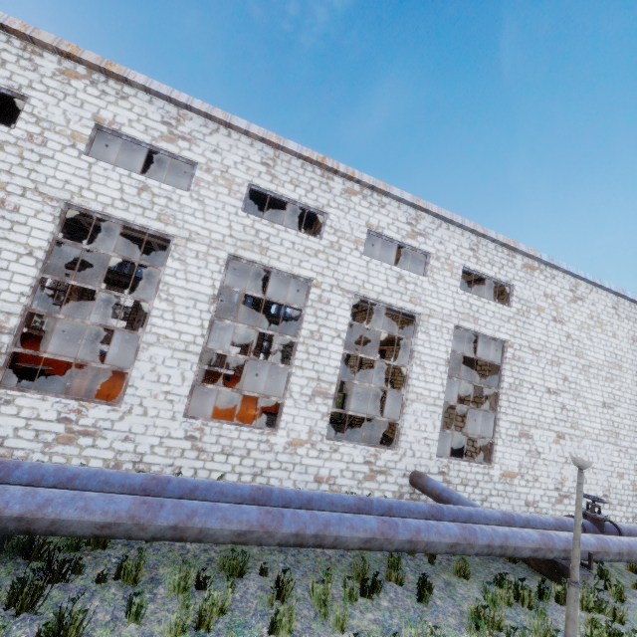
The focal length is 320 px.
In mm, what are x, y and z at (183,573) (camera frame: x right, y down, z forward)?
(-2245, 4249, 5301)

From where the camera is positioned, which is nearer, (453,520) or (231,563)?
(231,563)

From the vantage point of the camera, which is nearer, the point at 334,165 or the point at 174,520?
the point at 174,520

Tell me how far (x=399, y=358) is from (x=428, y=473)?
36.4ft

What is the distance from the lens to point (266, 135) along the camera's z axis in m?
10.6

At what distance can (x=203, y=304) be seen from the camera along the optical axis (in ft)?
31.8

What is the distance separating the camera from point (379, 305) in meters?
11.9

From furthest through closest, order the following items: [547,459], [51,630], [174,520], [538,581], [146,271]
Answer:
[146,271] > [547,459] > [538,581] > [174,520] > [51,630]

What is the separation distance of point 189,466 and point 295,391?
12.1 ft

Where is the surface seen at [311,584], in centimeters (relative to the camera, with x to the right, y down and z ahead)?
(-13, 466, 557)

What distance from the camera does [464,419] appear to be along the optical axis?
1571 cm

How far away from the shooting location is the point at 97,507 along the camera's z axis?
474 cm

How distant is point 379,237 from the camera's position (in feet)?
39.8

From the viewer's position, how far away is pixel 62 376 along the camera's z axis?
19547 millimetres

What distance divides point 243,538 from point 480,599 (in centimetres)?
531

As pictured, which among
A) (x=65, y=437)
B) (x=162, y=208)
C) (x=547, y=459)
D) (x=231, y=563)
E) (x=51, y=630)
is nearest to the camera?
(x=51, y=630)

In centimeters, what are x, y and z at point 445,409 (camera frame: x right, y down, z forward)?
(679, 487, 1705)

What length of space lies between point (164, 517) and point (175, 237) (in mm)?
7478

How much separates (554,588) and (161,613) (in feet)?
28.0

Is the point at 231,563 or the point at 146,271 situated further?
the point at 146,271

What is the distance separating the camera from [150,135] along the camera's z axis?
31.7 feet

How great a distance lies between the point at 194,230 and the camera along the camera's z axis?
981 cm

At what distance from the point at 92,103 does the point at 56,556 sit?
11.1 metres
